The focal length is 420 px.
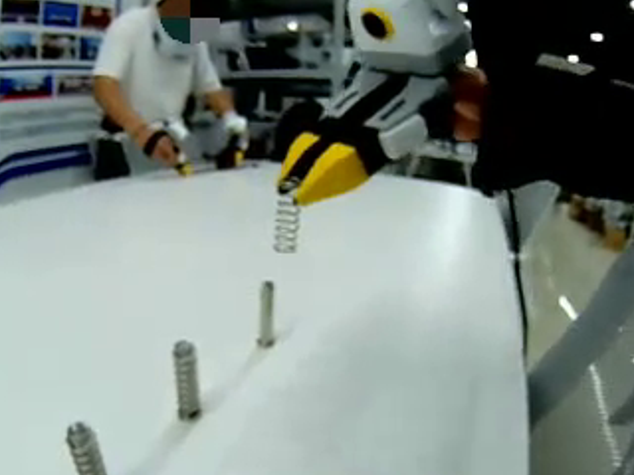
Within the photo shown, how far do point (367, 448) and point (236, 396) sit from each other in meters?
0.103

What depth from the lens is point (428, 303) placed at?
1.594 ft

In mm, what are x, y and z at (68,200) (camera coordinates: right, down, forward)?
(-616, -110, 923)

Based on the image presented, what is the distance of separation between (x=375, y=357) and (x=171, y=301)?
0.223 meters

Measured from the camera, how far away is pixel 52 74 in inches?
78.31

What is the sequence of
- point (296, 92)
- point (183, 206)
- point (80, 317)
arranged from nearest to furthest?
point (80, 317)
point (183, 206)
point (296, 92)

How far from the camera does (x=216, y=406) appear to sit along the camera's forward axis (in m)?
0.273

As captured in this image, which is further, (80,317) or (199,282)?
(199,282)

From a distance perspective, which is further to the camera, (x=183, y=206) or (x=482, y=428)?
(x=183, y=206)

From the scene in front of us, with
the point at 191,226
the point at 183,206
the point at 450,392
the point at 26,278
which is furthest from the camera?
the point at 183,206

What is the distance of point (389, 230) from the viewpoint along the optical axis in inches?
32.10

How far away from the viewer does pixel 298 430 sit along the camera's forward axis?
0.260 m

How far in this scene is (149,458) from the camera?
21.6cm

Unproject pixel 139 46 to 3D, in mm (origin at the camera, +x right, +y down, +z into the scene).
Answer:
(-588, -692, 1272)

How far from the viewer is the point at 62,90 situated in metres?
2.088

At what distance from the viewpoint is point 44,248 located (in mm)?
569

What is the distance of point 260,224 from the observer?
772mm

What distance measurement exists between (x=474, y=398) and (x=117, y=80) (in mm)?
1384

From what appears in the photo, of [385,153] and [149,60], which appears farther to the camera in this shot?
[149,60]

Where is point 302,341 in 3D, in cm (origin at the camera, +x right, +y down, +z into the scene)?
(-1.3, 9.5, 37.6)

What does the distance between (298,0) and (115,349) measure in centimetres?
271.3

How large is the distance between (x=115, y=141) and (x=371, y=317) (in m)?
1.347

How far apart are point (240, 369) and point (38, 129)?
2.388 metres
